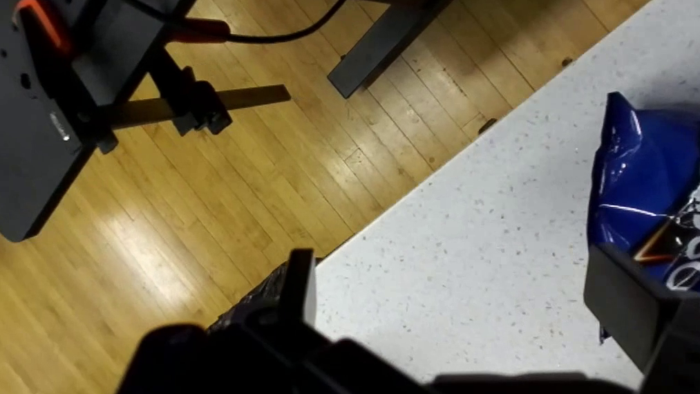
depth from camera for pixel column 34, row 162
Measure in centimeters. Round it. 41 cm or so.
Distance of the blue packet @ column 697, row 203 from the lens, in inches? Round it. The depth is 10 in.
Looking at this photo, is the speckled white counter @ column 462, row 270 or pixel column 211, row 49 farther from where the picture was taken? I'd go with pixel column 211, row 49.
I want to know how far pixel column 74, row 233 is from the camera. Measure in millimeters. 1894 mm.
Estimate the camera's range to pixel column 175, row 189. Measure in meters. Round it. It's 1.63 m away.
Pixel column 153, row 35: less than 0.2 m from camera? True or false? False.
